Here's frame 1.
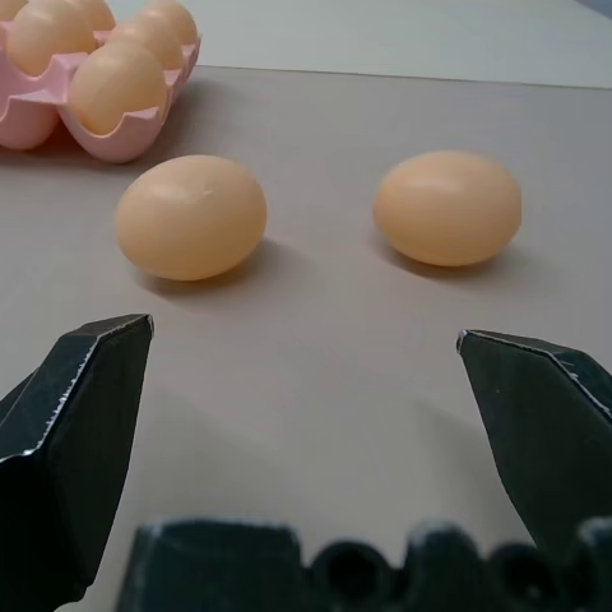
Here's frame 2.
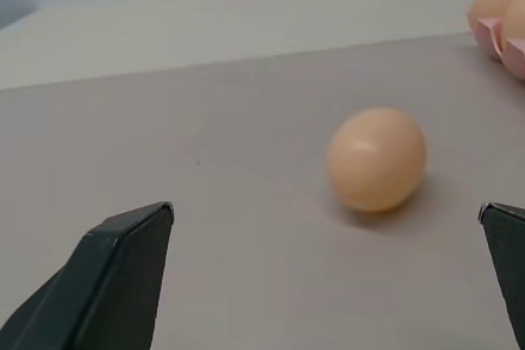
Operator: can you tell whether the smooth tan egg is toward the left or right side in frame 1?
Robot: left
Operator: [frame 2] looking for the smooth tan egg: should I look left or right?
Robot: right
